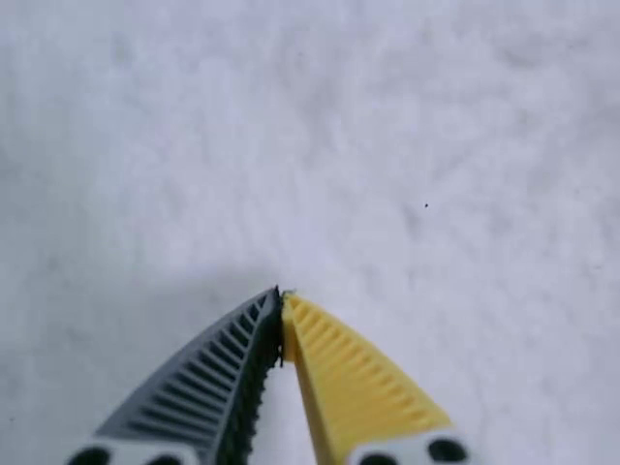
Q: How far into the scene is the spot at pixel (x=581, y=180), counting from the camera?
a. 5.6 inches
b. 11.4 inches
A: a
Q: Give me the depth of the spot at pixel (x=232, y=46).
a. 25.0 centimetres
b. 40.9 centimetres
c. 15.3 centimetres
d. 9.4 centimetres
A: c
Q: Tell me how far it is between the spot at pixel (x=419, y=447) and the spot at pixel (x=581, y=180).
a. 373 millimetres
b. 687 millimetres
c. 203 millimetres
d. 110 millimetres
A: d
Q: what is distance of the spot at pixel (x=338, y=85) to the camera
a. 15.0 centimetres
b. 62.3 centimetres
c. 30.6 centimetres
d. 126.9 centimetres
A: a
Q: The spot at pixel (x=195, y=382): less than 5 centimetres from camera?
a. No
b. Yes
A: a
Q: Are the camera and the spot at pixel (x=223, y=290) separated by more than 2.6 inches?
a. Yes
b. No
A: a
